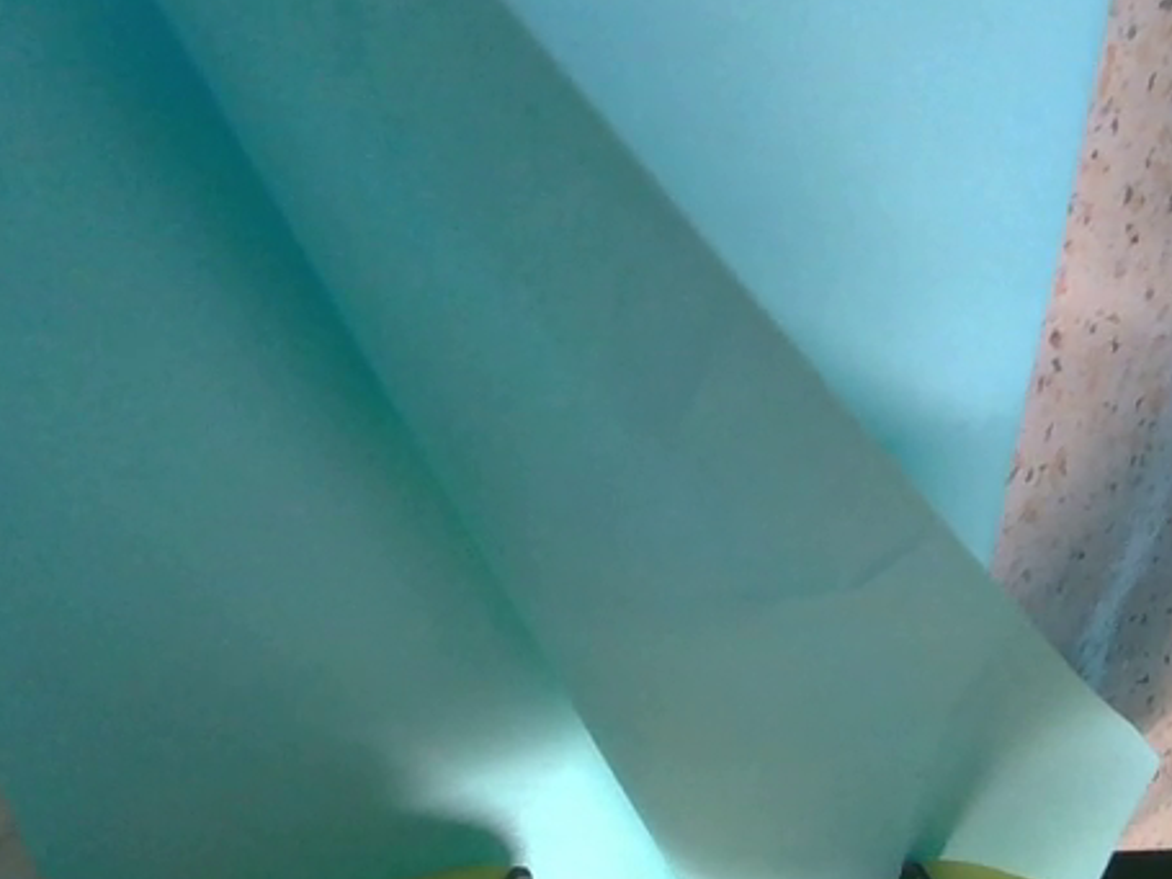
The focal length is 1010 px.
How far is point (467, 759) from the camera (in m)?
0.083
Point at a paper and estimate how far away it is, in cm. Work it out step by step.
Pixel: (310, 369)
Opposite edges: (27, 833), (684, 222)
Size in pixels = √((684 - 27)² + (833 - 222)²) = 897 px
True size ≈ 5.7 cm
Distance = focal length · true size / size in pixels = 1010 · 5.7 / 897 = 6.4 cm
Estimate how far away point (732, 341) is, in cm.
7.1
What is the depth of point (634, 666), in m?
0.082
